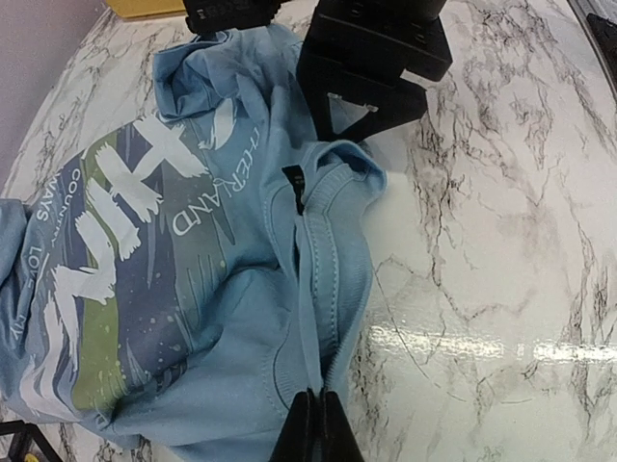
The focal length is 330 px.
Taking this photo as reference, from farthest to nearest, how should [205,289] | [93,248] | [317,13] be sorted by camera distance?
1. [93,248]
2. [205,289]
3. [317,13]

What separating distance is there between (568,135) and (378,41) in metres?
0.21

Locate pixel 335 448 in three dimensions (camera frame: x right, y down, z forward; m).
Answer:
(0.005, 0.047, 0.062)

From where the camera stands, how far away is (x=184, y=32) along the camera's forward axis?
0.30 meters

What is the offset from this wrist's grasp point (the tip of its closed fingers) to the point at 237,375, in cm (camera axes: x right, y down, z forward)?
(-4.4, 2.5, 7.5)

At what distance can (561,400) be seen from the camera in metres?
0.15

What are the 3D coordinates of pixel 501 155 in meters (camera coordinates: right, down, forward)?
(0.139, -0.061, 0.210)

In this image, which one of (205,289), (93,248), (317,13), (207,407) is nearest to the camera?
(317,13)

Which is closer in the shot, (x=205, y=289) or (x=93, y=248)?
(x=205, y=289)

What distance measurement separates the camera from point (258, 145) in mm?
213

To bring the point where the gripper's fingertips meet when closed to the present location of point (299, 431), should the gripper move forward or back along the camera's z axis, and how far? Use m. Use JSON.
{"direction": "back", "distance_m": 0.024}

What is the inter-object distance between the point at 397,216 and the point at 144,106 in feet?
0.85

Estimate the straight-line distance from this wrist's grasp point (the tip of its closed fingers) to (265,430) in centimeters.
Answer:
8.6

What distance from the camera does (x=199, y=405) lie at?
16.3 cm

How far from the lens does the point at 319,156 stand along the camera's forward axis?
0.567 ft

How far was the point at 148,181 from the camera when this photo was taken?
21.9 cm

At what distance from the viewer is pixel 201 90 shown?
235mm

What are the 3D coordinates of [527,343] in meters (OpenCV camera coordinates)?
(0.137, 0.068, 0.171)

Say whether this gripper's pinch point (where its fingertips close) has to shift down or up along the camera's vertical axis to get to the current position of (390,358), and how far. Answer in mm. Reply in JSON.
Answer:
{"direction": "down", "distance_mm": 19}

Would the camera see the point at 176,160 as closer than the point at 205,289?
No

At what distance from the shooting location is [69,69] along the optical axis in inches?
13.14

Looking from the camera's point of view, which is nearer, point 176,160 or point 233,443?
point 233,443

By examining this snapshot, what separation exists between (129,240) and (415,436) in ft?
0.75

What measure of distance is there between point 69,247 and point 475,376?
0.31 meters

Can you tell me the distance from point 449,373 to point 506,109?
0.21 meters

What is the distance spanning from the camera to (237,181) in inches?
8.40

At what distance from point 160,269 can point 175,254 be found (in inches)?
0.58
